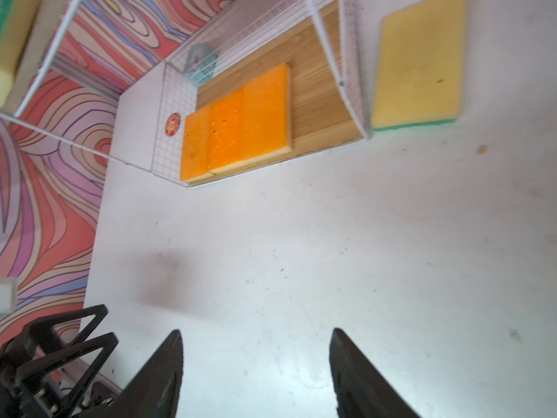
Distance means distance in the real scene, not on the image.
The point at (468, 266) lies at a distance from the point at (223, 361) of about 292mm.
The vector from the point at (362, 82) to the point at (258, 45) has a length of 206mm.
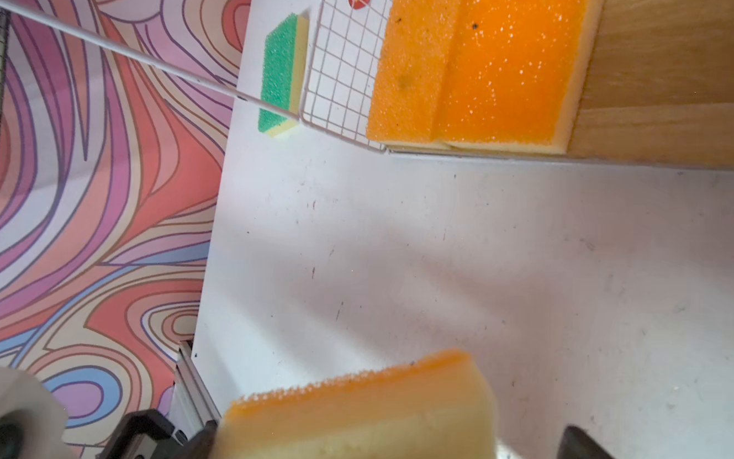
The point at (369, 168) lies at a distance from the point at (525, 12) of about 164mm.
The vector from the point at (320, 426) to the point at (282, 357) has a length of 325mm.
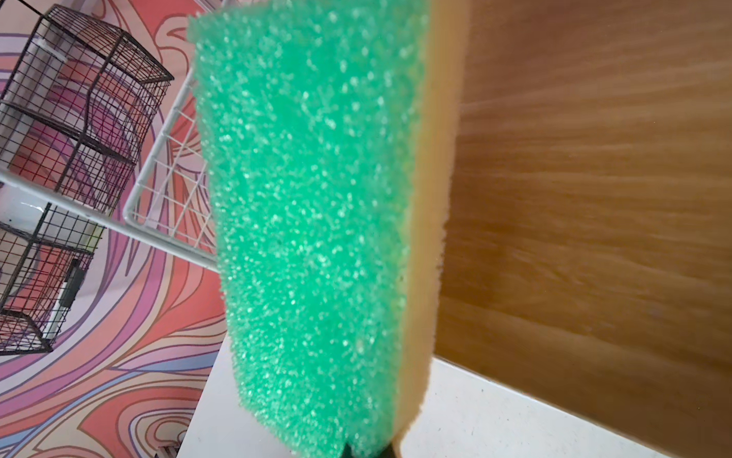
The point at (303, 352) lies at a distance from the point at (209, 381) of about 624mm.
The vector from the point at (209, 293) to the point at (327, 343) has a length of 662mm.
